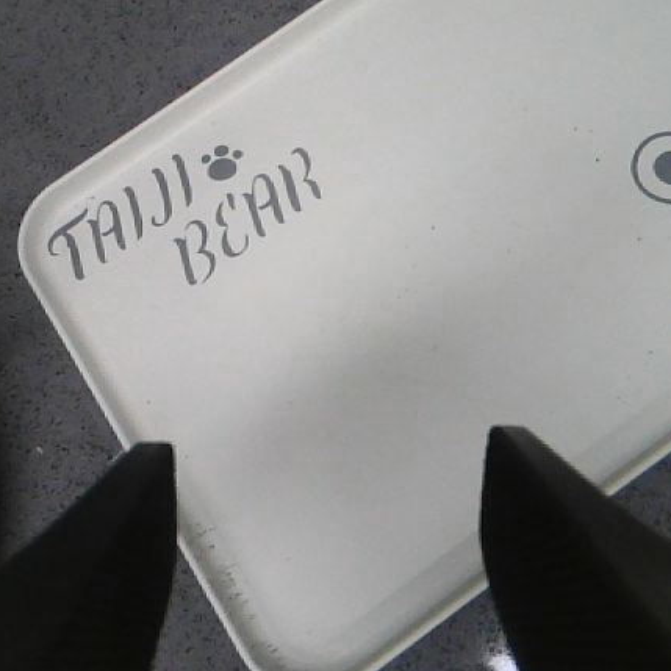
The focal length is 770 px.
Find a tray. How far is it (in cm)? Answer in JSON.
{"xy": [468, 263], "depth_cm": 34.9}
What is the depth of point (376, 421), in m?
0.333
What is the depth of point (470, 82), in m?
0.378
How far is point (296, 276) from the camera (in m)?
0.362
